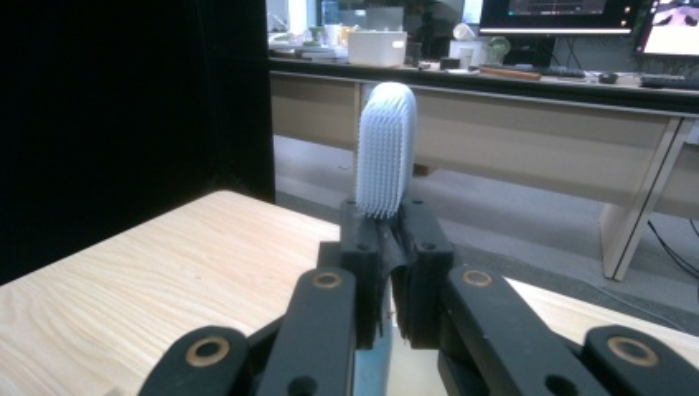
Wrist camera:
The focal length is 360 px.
(1) What's the difference between how far the spot at column 553, row 141 is and how far the spot at column 234, row 205 is from the camera?
Solution: About 2.3 ft further away.
(2) What's the difference between how far the spot at column 379, row 20 is and how far the spot at column 526, row 370 is from the camera?
Solution: About 12.1 ft further away.
(3) What's the difference between how far the spot at column 554, row 269 is and how far the spot at column 607, row 162 is from the camera?
Solution: About 0.6 ft further away.
(4) If I'm looking through this camera, how far away is the spot at column 528, row 53?
Solution: 5.5 ft, roughly.
(5) Length of the straight line joining the spot at column 528, row 53 and the spot at column 234, row 205?
Solution: Close to 5.4 ft.
(6) Measure how far the spot at column 379, row 20 and the spot at column 526, row 370 are from each other.
Solution: Around 13.7 ft, point to point.
(7) What's the length of the vector from the spot at column 554, row 269 to the spot at column 607, row 162?
Solution: About 1.5 ft.
